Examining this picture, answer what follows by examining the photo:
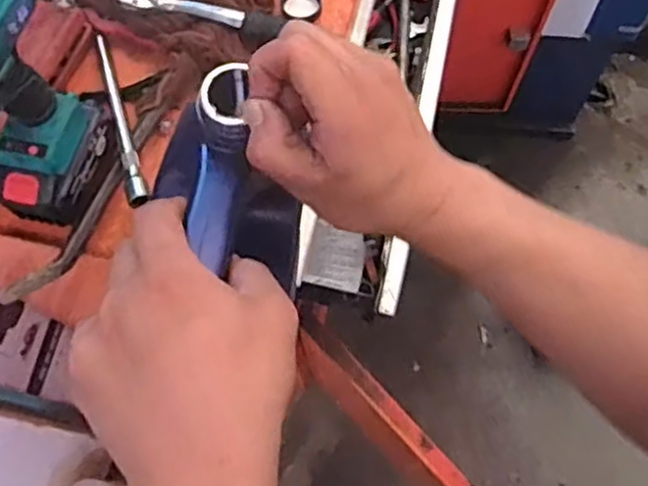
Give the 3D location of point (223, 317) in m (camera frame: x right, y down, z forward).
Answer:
(-0.045, 0.032, 0.351)

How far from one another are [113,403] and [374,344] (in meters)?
1.23

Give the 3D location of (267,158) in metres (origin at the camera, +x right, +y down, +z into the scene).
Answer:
(-0.029, -0.049, 0.393)

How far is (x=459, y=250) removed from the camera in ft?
1.37

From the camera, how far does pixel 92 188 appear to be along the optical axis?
2.341 feet

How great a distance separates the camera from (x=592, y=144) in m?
1.69

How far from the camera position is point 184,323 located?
1.123 ft

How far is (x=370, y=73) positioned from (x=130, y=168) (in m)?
0.38

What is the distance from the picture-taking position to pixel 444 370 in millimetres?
1556

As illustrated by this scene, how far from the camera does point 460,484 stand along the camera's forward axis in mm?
904

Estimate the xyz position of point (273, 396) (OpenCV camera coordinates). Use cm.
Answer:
(-2.2, 6.9, 36.0)

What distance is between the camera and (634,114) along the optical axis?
1724 mm

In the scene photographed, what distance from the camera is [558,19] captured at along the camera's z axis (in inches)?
49.25

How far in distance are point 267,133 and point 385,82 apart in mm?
73

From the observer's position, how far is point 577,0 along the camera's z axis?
1.21m

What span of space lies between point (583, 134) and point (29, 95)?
54.46 inches
